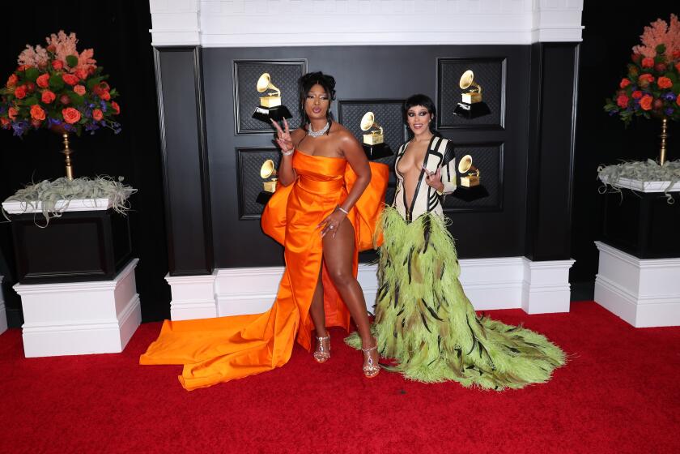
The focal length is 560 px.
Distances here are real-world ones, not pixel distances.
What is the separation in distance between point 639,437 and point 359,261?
2.17m

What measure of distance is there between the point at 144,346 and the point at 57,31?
7.25 ft

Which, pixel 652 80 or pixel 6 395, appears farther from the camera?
pixel 652 80

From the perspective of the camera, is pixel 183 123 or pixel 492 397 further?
pixel 183 123

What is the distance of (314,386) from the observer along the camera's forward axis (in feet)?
10.1

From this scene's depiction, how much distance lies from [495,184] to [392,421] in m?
2.06

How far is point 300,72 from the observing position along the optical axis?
3852mm

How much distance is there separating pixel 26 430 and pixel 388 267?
2.05 m

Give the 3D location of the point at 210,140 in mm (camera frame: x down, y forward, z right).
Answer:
(-598, 3898, -901)

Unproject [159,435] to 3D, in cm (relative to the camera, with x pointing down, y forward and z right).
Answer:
(98, 265, -85)

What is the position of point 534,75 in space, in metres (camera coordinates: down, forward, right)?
(-1.06, 3.95, 1.37)

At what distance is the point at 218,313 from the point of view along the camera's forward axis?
13.3ft

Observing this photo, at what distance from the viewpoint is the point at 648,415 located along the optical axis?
8.86ft

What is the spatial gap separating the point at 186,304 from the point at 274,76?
5.56ft

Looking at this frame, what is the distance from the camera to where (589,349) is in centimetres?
346

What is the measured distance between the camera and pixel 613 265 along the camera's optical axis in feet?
13.6

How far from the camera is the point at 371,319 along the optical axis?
3.97 metres

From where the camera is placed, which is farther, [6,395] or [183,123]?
[183,123]

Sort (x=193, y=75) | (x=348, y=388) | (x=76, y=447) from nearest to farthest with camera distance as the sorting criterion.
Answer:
(x=76, y=447), (x=348, y=388), (x=193, y=75)

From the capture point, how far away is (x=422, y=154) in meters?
3.18

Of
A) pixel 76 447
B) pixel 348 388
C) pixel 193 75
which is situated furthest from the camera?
pixel 193 75

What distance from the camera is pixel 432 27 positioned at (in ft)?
12.8

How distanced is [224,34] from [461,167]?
1.86 metres
